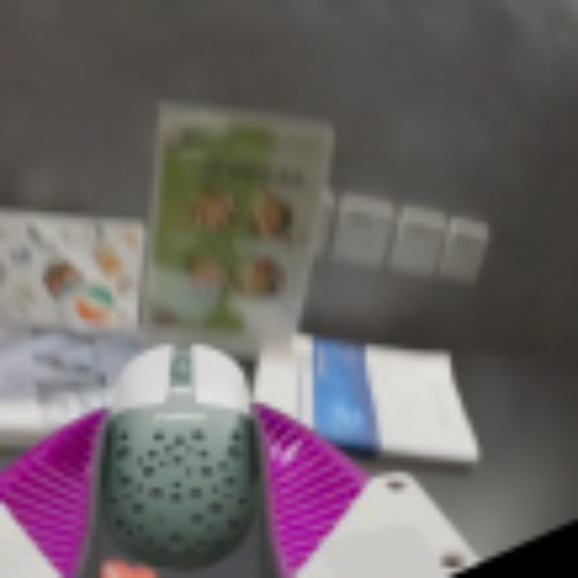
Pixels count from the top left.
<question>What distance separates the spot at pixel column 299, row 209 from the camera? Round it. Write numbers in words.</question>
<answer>fifty-eight centimetres</answer>
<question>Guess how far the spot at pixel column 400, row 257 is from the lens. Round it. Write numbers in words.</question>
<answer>seventy-three centimetres</answer>
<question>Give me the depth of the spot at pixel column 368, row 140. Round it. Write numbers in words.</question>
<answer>sixty-five centimetres</answer>
